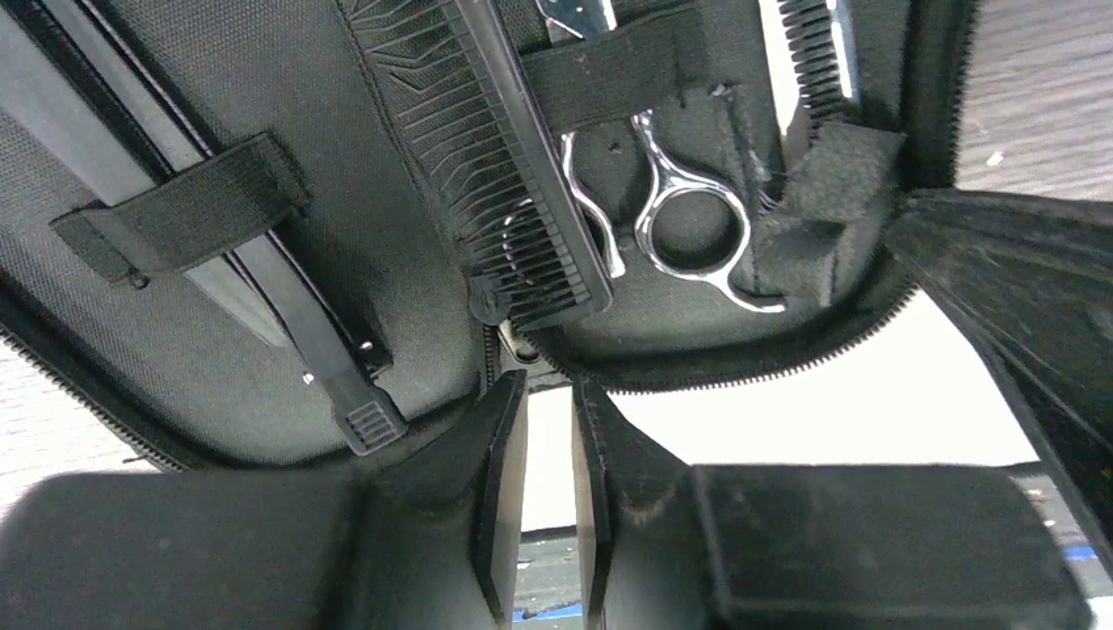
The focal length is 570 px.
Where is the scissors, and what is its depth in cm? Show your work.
Pixel: (673, 184)
Endpoints: (656, 267), (731, 189)
Span in pixels = sqrt((731 - 656)^2 + (267 - 189)^2) = 108 px
Real span: about 2.4 cm
Distance from the camera = focal length * real span / span in pixels = 570 * 2.4 / 108 = 12.7 cm
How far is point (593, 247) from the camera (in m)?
0.127
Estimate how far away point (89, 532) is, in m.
0.032
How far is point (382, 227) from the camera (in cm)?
12.8
